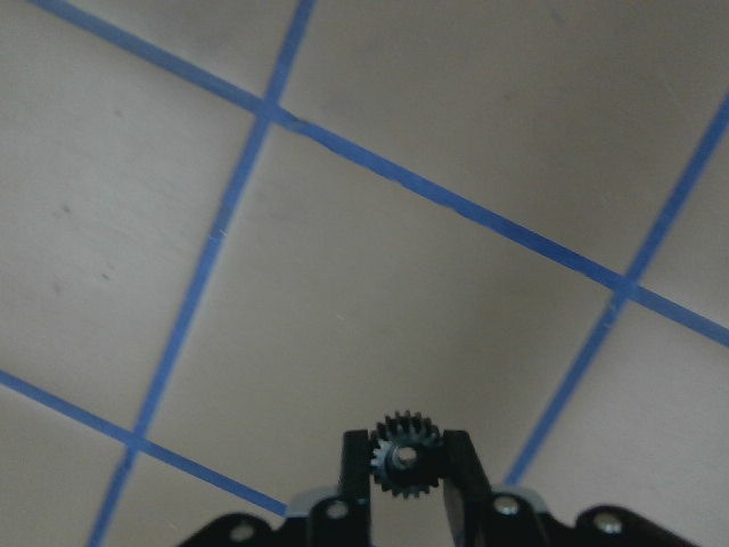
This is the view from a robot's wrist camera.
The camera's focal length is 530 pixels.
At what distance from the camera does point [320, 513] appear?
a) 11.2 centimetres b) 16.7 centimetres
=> a)
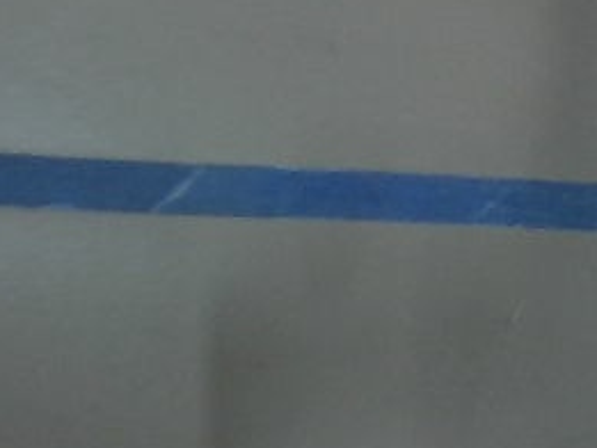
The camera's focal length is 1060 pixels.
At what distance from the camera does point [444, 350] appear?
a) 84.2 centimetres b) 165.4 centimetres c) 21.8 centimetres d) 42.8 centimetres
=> c)
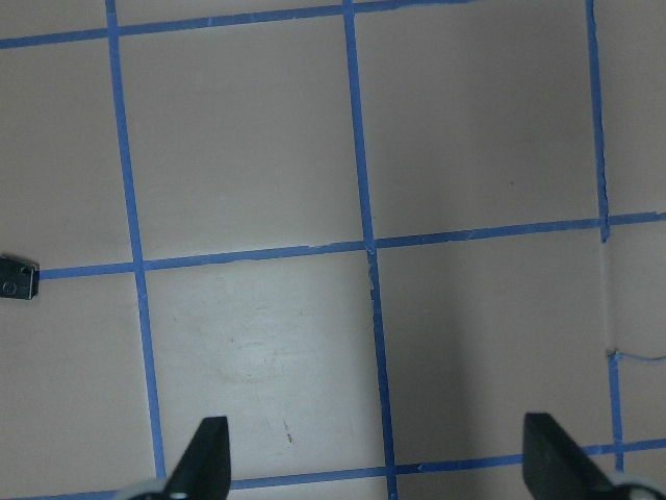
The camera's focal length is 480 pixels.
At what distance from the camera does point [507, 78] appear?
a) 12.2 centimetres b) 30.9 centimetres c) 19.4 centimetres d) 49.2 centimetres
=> d)
